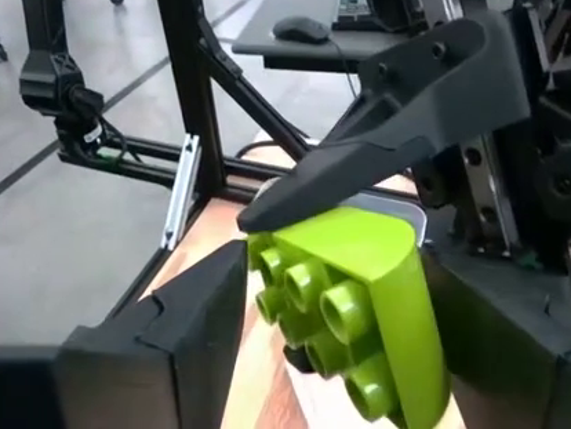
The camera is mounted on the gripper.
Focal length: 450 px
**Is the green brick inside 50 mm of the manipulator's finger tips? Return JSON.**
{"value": true}

